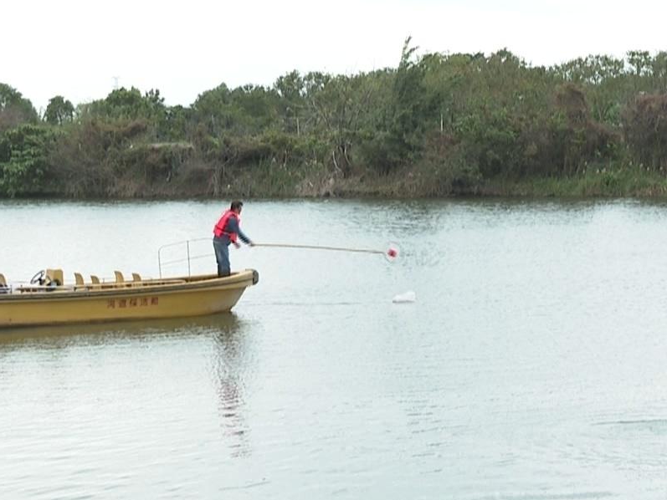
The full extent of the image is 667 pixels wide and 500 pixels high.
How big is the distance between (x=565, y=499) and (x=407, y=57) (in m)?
57.3

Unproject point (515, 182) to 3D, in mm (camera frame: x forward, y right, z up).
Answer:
(64417, 8892, 3284)

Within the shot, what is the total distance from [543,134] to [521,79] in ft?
30.5

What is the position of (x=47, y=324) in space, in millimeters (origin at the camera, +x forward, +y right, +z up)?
(24950, -5171, -1347)

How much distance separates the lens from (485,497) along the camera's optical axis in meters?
12.6

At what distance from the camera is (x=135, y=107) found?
80088 mm

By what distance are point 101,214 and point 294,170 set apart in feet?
44.5

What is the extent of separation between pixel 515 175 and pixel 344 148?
9.32m

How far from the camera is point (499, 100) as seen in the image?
225 ft

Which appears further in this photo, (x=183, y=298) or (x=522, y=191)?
(x=522, y=191)

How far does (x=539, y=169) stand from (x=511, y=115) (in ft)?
9.98

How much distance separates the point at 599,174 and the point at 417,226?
18763 millimetres

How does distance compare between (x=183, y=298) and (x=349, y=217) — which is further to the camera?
(x=349, y=217)

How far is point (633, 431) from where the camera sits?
15037 mm

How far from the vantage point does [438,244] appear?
39.6 metres

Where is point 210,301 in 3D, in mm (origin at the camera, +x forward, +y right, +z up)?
(25574, -2300, -962)

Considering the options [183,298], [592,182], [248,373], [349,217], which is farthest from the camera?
[592,182]

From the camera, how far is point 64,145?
72.7 m

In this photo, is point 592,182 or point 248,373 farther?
point 592,182

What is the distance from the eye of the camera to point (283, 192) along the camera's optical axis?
224 ft

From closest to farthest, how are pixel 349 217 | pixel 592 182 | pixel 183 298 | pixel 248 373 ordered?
1. pixel 248 373
2. pixel 183 298
3. pixel 349 217
4. pixel 592 182

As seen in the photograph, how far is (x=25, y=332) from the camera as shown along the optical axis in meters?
24.8

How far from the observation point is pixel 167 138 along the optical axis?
75.0 m
